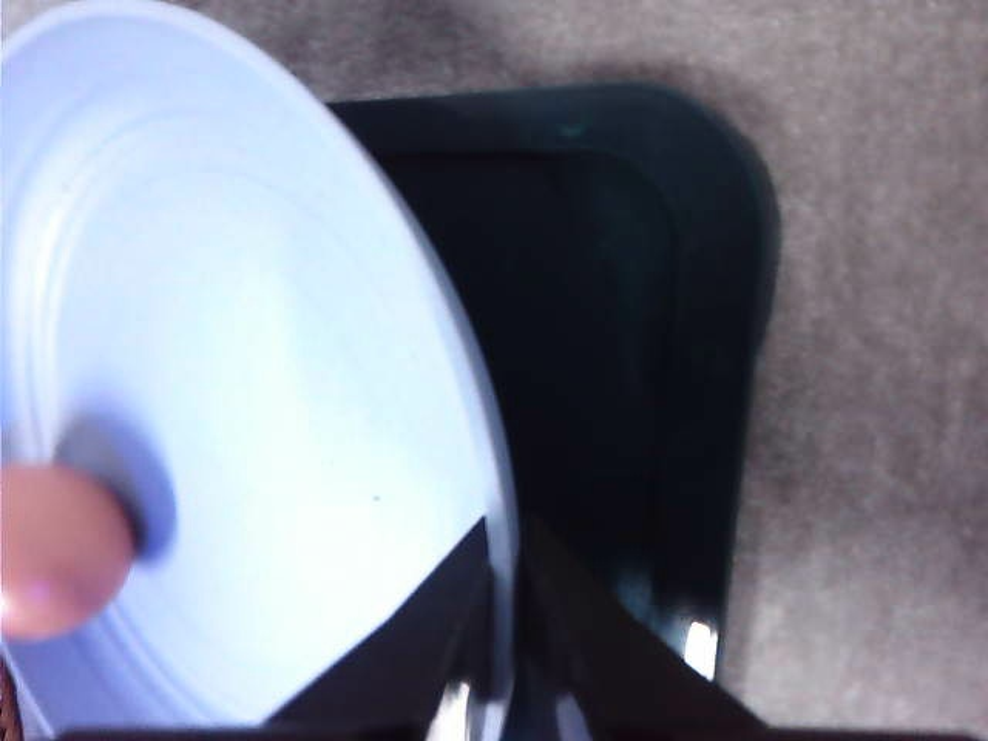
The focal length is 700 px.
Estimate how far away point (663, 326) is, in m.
0.109
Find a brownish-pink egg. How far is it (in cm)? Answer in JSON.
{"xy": [54, 548], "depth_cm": 17.8}
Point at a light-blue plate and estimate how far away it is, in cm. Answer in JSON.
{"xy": [278, 386], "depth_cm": 15.3}
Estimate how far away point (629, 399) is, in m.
0.114
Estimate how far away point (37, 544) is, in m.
0.177
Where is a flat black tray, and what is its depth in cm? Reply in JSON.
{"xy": [618, 309], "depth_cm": 11.3}
